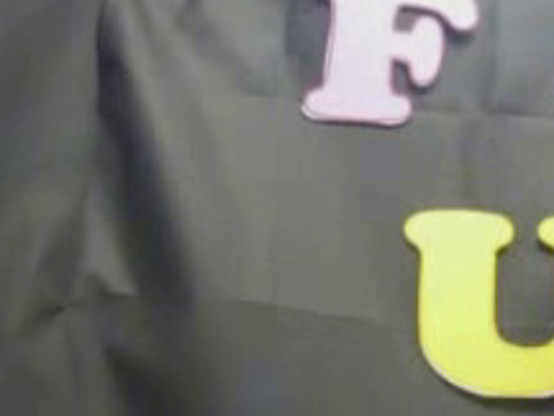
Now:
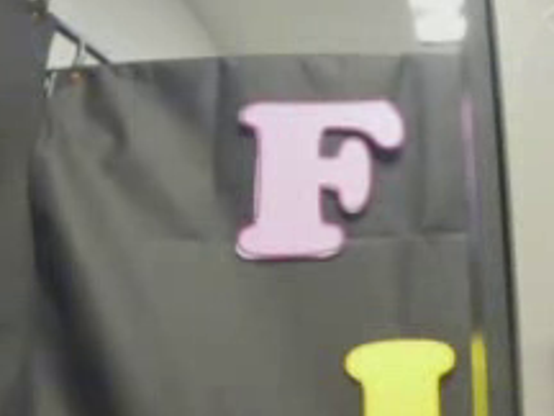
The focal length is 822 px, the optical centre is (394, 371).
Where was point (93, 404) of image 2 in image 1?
[146, 250]
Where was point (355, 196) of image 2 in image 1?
[425, 70]
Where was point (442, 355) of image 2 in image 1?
[501, 229]
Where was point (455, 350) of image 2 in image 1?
[515, 226]
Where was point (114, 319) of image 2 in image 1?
[175, 167]
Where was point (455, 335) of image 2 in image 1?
[519, 211]
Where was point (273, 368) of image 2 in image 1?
[332, 226]
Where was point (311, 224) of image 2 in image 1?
[380, 93]
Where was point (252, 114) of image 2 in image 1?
out of view
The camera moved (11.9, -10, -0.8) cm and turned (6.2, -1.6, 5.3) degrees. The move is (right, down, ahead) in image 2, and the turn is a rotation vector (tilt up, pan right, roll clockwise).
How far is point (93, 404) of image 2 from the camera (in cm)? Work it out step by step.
Same point in image 1: (146, 250)
Lens distortion: too large to triangulate
Estimated depth: about 122.3 cm
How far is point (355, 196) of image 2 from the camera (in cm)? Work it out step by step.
Same point in image 1: (425, 70)
Lens distortion: too large to triangulate
Estimated depth: about 145.6 cm
